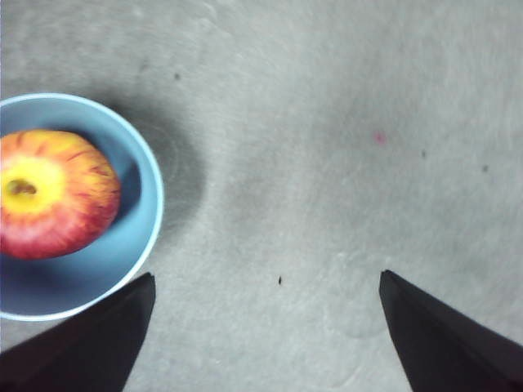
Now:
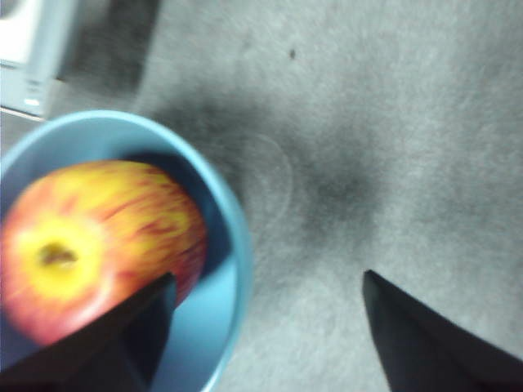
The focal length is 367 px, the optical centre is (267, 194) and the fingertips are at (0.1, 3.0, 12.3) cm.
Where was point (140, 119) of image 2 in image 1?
[88, 101]
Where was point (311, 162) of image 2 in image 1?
[191, 145]
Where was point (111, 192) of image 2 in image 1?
[70, 144]
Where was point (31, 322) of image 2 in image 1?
[4, 234]
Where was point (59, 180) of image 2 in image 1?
[27, 136]
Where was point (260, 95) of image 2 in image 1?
[154, 100]
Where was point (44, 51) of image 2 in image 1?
out of view
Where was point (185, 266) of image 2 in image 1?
[113, 201]
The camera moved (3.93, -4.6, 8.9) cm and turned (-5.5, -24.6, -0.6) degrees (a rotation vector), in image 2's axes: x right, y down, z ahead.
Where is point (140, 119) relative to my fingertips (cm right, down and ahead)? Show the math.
In image 1: (88, 101)
Lens distortion: small
Corrected for the turn = (88, 101) rotated by (5.5, 24.6, 0.6) degrees = (257, 73)
Disparity in x = 257 − 140 = 117 px
Pixels from centre = 257 − 267 = -10 px
Depth = (focal length × move right − pixels from centre × move ahead) / disparity = (367 × 3.93 − (-10) × 8.9) / 117 = (1442.31 − (-89)) / 117 = 1531.31 / 117 = 13.1 cm
Right of the camera = (x − centre x) × depth / focal length = (140 − 267) × 13.1 / 367 = -4.5 cm
Down from the camera = (y − centre y) × depth / focal length = (119 − 194) × 13.1 / 367 = -2.7 cm
Offset = (right, down, depth) − fingertips = (-4.5, -2.7, 13.1) − (0.1, 3.0, 12.3) = (-4.6, -5.7, 0.8) cm
Between the fingers? no
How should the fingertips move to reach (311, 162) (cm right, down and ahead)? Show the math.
In image 1: (191, 145)
Lens distortion: small
Corrected for the turn = (191, 145) rotated by (5.5, 24.6, 0.6) degrees = (352, 108)
Disparity in y = 108 − 162 = -54 px
Pixels from centre = 108 − 194 = -86 px
Depth = (focal length × move down − pixels from centre × move ahead) / disparity = (367 × (-4.6) − (-86) × 8.9) / (-54) = (-1688.2 − (-765.4)) / (-54) = -922.8 / (-54) = 17.1 cm
Right of the camera = (x − centre x) × depth / focal length = (311 − 267) × 17.1 / 367 = 2.1 cm
Down from the camera = (y − centre y) × depth / focal length = (162 − 194) × 17.1 / 367 = -1.5 cm
Offset = (right, down, depth) − fingertips = (2.1, -1.5, 17.1) − (0.1, 3.0, 12.3) = (2.0, -4.5, 4.8) cm
Between the fingers? no
